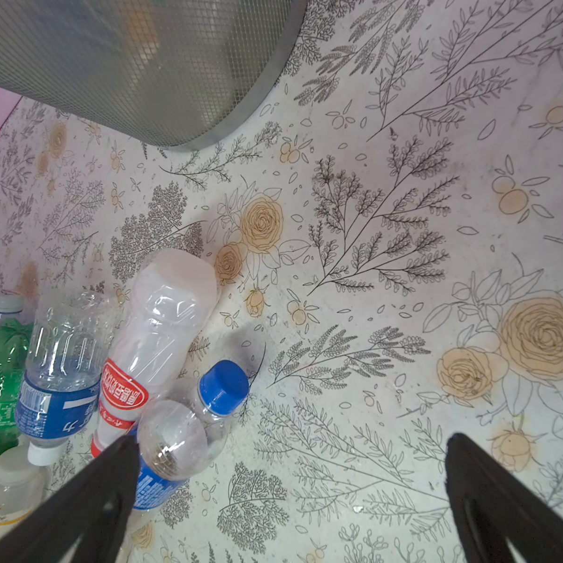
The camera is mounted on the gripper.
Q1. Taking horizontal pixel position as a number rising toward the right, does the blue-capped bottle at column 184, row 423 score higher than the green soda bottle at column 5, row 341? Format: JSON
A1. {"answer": "yes"}

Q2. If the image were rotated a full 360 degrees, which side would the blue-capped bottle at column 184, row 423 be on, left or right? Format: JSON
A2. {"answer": "left"}

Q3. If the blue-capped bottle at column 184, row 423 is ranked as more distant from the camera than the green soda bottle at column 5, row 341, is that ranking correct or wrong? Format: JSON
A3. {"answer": "wrong"}

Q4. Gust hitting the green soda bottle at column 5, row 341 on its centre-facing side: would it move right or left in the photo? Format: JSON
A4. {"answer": "left"}

